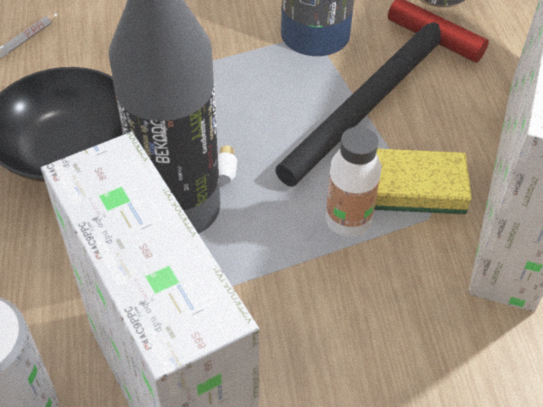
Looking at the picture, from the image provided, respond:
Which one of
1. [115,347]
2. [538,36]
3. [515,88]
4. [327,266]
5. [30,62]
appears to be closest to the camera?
[115,347]

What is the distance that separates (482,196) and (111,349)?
37.7cm

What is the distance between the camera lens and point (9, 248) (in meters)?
0.73

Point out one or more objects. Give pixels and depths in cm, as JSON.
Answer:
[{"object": "box", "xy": [151, 283], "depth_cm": 46.7}, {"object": "bottle", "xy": [354, 183], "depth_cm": 68.6}]

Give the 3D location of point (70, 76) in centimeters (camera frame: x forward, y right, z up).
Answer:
(82.1, -19.7, 12.5)

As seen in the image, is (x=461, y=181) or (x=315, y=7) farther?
(x=315, y=7)

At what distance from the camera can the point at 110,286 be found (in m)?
0.47

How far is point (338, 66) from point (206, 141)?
26.7cm

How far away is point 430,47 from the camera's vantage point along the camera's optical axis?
0.88 meters

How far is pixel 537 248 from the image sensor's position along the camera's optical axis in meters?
0.64

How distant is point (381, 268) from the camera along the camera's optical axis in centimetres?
72.3

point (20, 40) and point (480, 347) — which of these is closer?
point (480, 347)

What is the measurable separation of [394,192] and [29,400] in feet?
1.17

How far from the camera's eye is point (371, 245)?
2.421 feet

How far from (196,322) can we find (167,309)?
0.02 m

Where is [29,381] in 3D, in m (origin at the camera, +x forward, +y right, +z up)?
(0.563, -0.163, -0.120)

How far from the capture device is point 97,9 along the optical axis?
3.059ft

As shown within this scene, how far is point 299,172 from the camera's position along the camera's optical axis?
76.3 cm
